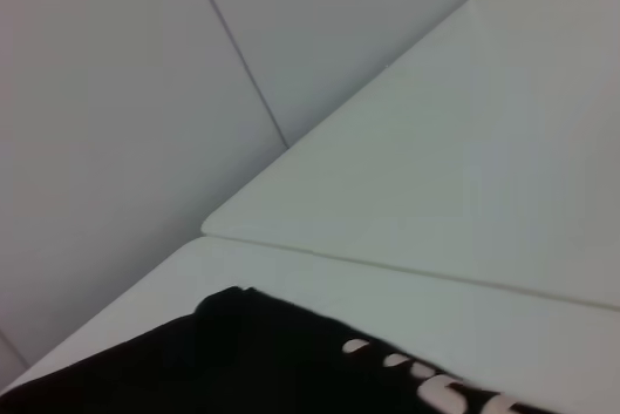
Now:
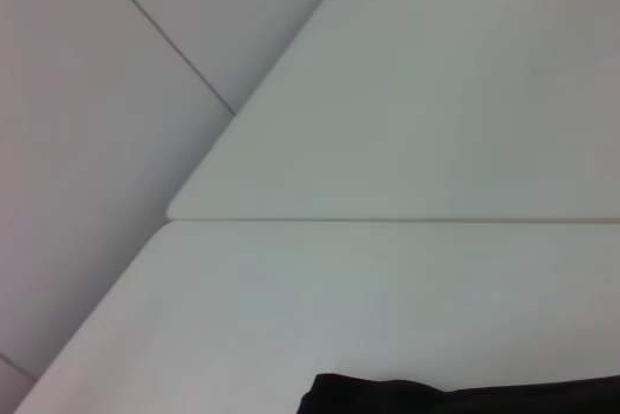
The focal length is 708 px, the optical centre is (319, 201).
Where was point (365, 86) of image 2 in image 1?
[433, 145]
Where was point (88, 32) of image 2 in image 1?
[170, 33]
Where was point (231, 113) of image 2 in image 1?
[284, 145]
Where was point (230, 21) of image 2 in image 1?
[306, 58]
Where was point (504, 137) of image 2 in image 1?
[583, 221]
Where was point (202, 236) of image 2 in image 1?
[234, 256]
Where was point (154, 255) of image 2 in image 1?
[179, 265]
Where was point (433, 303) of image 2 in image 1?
[483, 372]
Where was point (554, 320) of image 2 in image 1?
out of view
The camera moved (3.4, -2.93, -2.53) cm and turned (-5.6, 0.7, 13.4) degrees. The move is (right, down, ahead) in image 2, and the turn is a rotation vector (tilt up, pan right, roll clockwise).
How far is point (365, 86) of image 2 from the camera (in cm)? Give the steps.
In image 1: (433, 145)
Lens distortion: small
Corrected for the turn = (433, 145) rotated by (5.6, -0.7, -13.4) degrees = (401, 51)
Disparity in x = 401 − 365 = 36 px
Pixels from centre = 401 − 319 = 82 px
Depth = (focal length × move right − pixels from centre × move ahead) / disparity = (708 × 3.4 − 82 × (-2.53)) / 36 = (2407.2 − (-207.46)) / 36 = 2614.66 / 36 = 72.6 cm
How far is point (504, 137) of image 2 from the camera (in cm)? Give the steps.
In image 1: (583, 221)
Lens distortion: small
Corrected for the turn = (583, 221) rotated by (5.6, -0.7, -13.4) degrees = (564, 91)
Disparity in x = 564 − 504 = 60 px
Pixels from centre = 564 − 319 = 245 px
Depth = (focal length × move right − pixels from centre × move ahead) / disparity = (708 × 3.4 − 245 × (-2.53)) / 60 = (2407.2 − (-619.85)) / 60 = 3027.05 / 60 = 50.5 cm
